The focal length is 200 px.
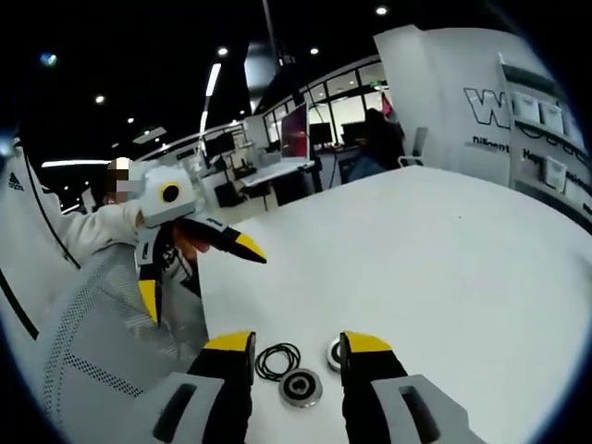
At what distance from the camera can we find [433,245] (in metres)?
0.32

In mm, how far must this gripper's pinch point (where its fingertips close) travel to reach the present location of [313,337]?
111

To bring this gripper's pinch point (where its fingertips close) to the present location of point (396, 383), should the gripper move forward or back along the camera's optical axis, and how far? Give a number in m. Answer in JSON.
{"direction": "back", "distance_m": 0.081}

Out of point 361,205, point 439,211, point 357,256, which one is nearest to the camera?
point 357,256

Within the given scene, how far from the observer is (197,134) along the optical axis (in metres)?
4.19

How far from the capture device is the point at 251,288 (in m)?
0.32

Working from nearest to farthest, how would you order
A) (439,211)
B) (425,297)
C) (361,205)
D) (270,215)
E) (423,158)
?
(425,297), (439,211), (361,205), (270,215), (423,158)

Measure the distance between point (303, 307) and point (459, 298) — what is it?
231mm

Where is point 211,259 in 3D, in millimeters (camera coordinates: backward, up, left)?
(-430, -56, 205)

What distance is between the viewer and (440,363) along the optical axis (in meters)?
0.14

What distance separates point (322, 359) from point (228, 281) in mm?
228

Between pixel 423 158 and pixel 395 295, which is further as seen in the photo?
pixel 423 158

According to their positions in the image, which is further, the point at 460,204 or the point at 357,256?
the point at 460,204

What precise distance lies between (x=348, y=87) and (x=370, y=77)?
51.2cm

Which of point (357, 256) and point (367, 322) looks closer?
point (367, 322)

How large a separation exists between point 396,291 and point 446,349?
116 millimetres

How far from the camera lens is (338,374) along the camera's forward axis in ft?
0.54

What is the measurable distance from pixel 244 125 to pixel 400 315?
18.269ft

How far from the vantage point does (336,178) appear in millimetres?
2073

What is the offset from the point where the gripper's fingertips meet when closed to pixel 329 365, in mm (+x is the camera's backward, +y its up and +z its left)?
(-51, -79, -30)

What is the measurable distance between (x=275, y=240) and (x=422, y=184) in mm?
605

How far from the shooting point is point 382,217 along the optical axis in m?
0.45

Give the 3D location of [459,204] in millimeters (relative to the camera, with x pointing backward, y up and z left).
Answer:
(-436, 92, -484)

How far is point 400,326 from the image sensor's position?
198mm

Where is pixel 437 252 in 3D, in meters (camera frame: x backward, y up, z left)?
(-0.294, -0.032, -0.258)

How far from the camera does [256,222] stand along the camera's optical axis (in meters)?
0.58

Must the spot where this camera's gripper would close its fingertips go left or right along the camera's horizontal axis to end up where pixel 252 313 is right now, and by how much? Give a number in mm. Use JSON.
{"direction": "left", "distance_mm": 70}
